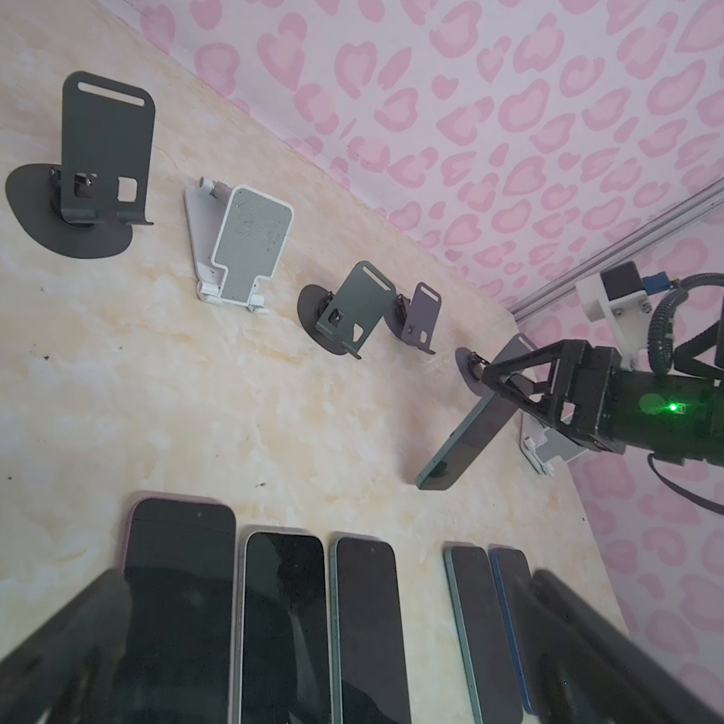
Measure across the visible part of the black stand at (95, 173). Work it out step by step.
Real size ≈ 12.4 cm
Edges: (50, 250), (144, 91)
Size in the image = √((144 − 50)² + (250 − 91)²) = 185 px
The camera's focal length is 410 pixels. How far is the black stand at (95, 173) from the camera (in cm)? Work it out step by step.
Distance from the camera = focal length × real size / size in the image = 410 × 12.4 / 185 = 27.5 cm
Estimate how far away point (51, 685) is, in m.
0.068
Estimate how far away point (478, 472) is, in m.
0.544
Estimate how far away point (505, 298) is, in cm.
95.1
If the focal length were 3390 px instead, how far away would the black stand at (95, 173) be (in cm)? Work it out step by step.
Distance from the camera = focal length × real size / size in the image = 3390 × 12.4 / 185 = 227.2 cm
